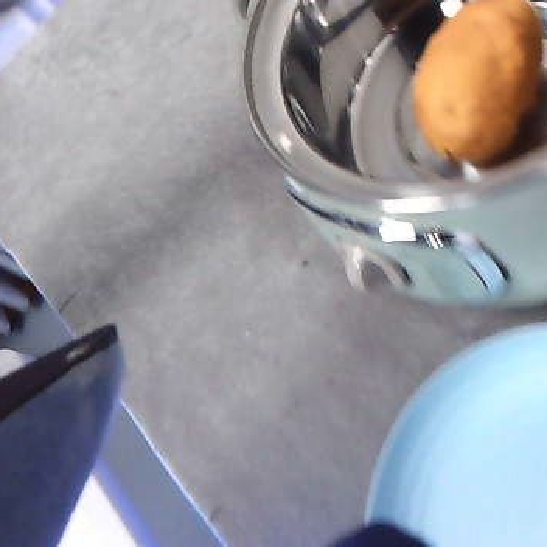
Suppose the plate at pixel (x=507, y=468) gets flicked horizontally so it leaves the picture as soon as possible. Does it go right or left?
Right
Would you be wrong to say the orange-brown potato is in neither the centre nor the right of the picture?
Yes
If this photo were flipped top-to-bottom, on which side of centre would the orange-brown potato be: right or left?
Right
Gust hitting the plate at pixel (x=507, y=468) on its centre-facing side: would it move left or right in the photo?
Right
